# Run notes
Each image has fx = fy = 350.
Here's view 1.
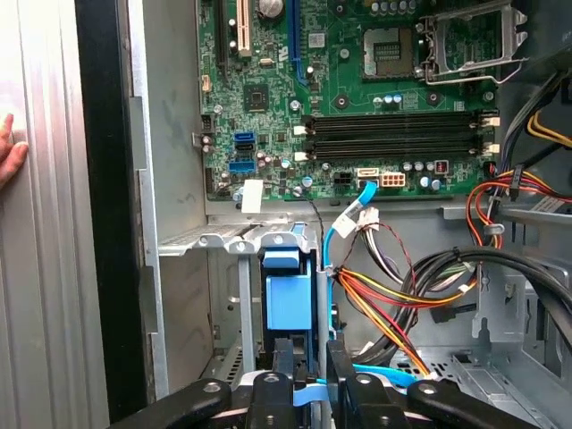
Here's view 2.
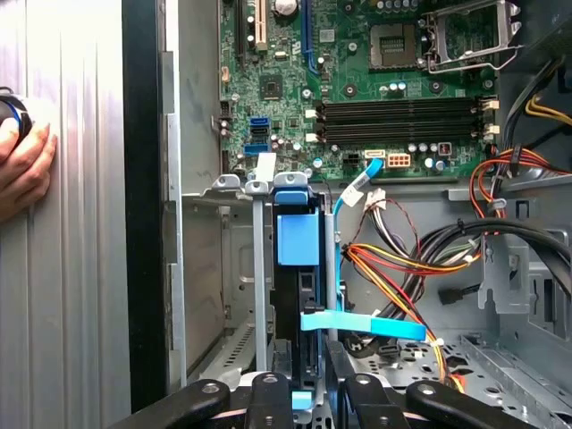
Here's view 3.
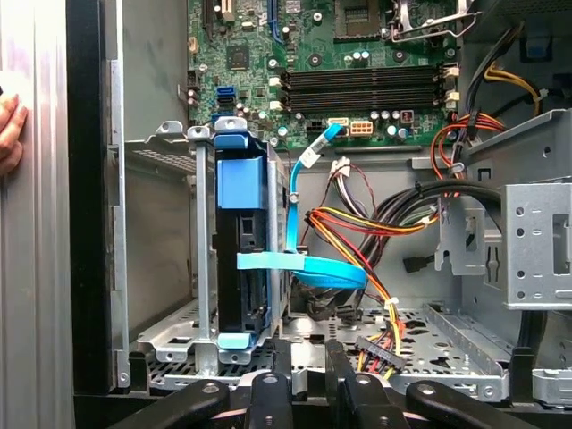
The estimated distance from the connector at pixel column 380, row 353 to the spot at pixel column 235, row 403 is 87 mm.
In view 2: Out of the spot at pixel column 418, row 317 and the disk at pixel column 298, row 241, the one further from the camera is the spot at pixel column 418, row 317.
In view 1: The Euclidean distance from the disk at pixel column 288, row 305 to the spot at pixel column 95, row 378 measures 297 mm.
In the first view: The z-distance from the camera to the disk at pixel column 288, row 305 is 171 mm.
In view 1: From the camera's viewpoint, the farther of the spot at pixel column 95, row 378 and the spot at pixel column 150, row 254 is the spot at pixel column 95, row 378.
